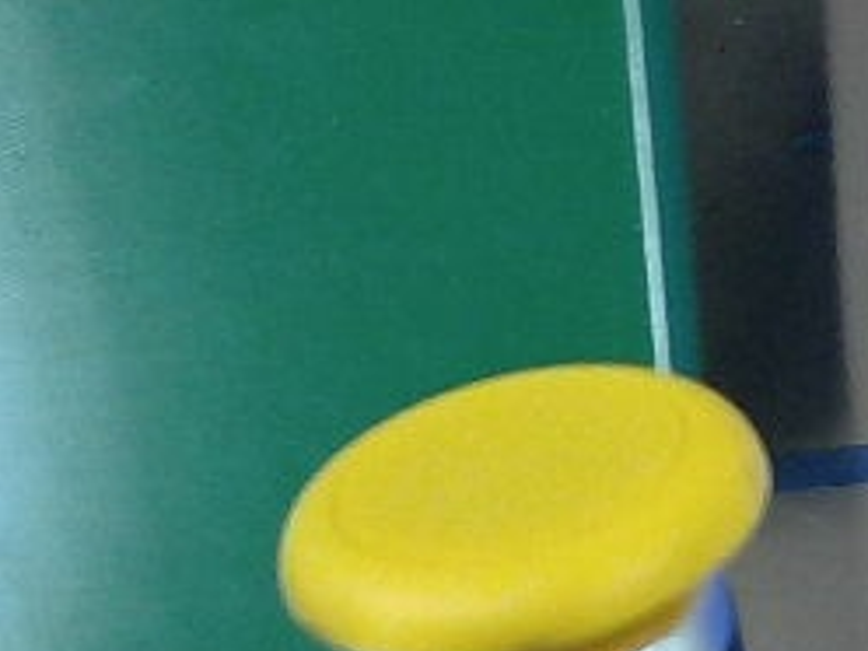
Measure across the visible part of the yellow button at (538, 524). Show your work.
Real span ≈ 4.1 cm
Edge pixels: (282, 555), (766, 498)
Span in pixels = sqrt((766 - 282)^2 + (555 - 498)^2) = 487 px
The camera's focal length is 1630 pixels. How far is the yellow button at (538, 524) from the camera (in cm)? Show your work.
Depth = focal length * real span / span in pixels = 1630 * 4.1 / 487 = 13.7 cm
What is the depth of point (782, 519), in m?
0.381
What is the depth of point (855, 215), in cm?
35.8
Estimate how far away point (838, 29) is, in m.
0.345
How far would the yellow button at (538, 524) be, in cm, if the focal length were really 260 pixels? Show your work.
Depth = focal length * real span / span in pixels = 260 * 4.1 / 487 = 2.2 cm
